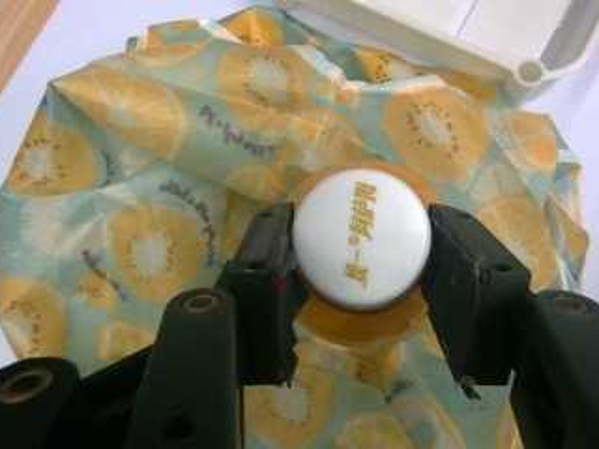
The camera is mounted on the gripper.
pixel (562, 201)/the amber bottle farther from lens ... pixel (562, 201)
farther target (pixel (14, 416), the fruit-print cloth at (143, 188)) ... the fruit-print cloth at (143, 188)
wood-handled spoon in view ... no
